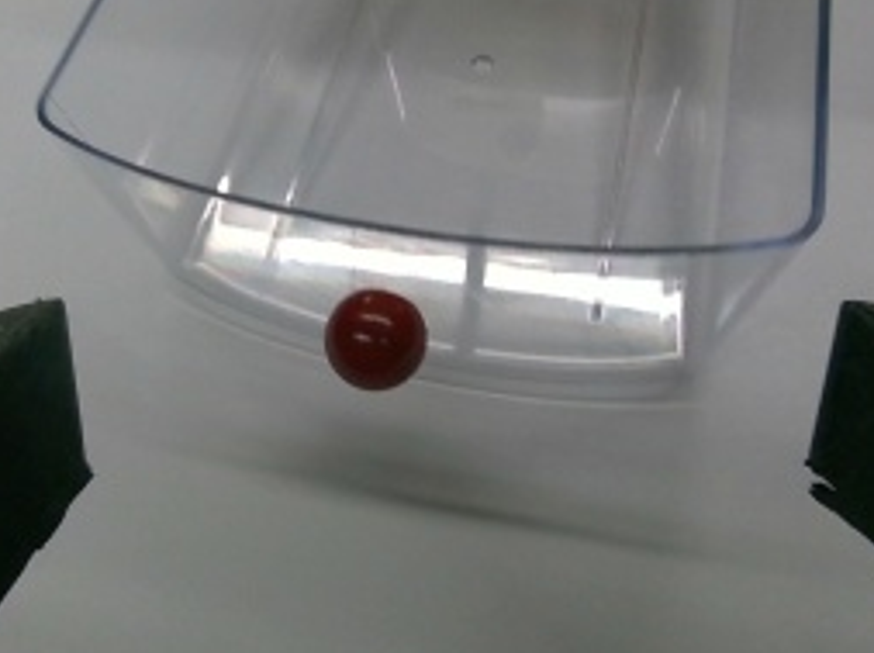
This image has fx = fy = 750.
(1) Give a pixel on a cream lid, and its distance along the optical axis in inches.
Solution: I don't see a cream lid.
